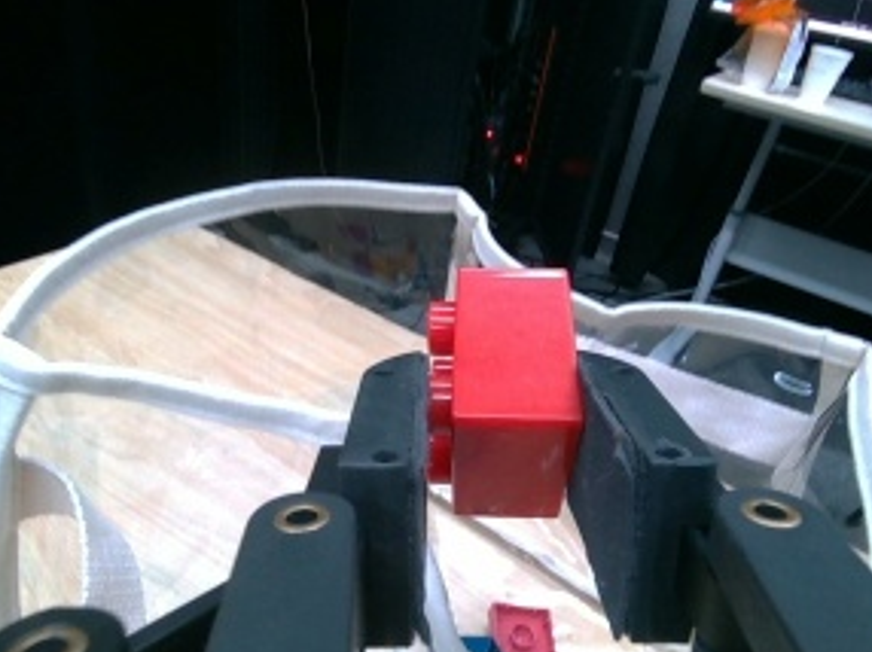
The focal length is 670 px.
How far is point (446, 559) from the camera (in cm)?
38.1
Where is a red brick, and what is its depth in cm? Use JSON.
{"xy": [507, 391], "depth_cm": 9.9}
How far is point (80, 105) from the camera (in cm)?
130.4
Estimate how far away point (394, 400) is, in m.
0.09
